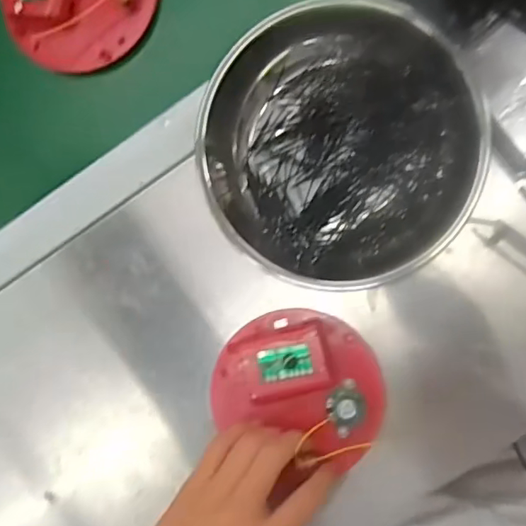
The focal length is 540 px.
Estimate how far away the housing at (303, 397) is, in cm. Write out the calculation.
Endpoints: (245, 325), (351, 468)
True size ≈ 12.7 cm
Size in the image = sqrt((351 - 245)^2 + (468 - 325)^2) = 178 px
Distance from the camera = focal length * true size / size in the image = 540 * 12.7 / 178 = 38.5 cm
